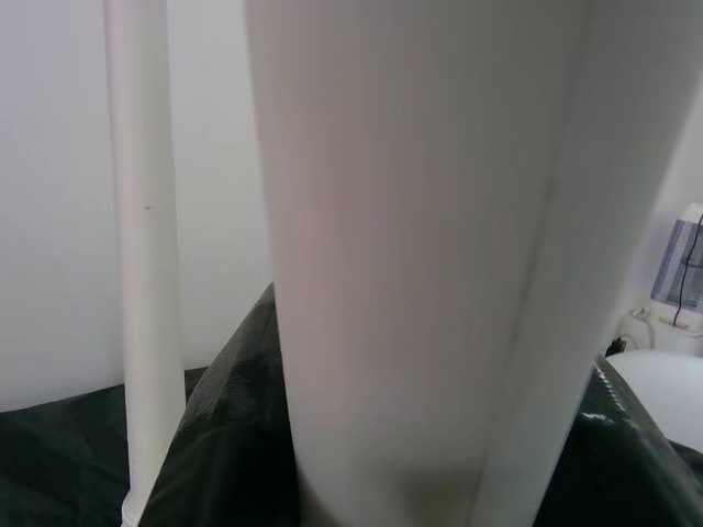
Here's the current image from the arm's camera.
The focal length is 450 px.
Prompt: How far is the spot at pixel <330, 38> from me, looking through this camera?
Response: 4.8 cm

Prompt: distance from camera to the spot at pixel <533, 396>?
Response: 6.3 cm

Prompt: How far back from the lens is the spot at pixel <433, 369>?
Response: 6.0 cm

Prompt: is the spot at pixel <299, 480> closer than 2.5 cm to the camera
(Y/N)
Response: N

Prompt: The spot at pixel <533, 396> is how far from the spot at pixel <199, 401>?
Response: 4.6 cm

